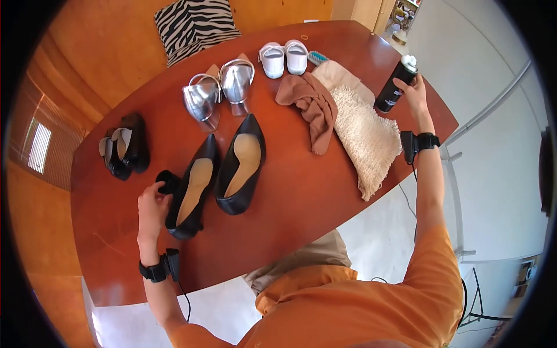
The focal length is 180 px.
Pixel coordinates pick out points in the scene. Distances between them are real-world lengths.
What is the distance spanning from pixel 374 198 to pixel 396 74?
1.002 feet

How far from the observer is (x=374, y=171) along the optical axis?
345mm

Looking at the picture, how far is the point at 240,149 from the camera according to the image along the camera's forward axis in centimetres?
38.7

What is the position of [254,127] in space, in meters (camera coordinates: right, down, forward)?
(-0.058, -0.100, 0.391)

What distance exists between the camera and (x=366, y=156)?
0.369 m

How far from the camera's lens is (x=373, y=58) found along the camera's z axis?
4.091 ft

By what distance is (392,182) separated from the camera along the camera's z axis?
37.6 centimetres

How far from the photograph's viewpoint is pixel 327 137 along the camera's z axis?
376mm

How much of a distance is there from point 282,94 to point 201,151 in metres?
0.238

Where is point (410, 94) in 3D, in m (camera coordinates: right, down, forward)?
(0.284, -0.171, 0.288)

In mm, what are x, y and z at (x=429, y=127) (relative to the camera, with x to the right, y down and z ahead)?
(313, -94, 270)

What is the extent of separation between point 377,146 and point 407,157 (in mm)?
81

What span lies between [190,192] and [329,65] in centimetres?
48.9

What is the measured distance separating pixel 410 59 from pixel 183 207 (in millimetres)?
574

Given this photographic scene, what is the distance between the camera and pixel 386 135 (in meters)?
0.396

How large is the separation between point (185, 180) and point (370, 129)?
0.455 meters

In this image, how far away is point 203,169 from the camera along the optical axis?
13.85 inches

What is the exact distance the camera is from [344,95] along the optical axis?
41.5 centimetres
